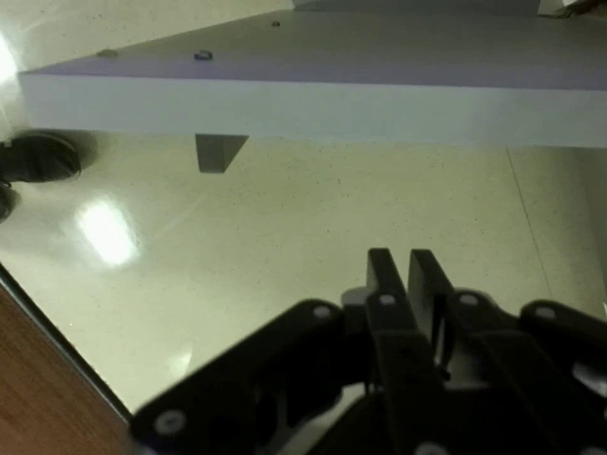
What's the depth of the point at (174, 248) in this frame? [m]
about 1.127 m
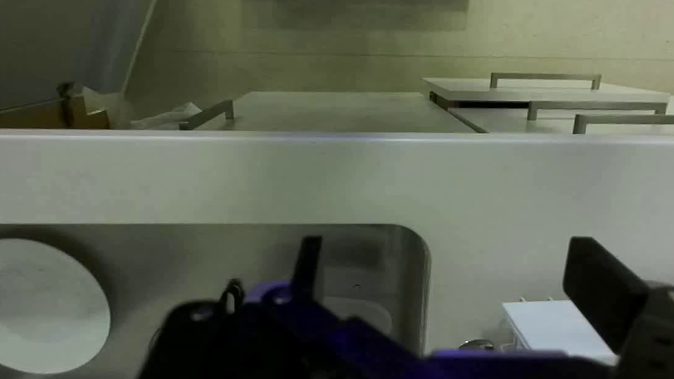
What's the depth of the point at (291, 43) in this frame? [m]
about 1.352 m
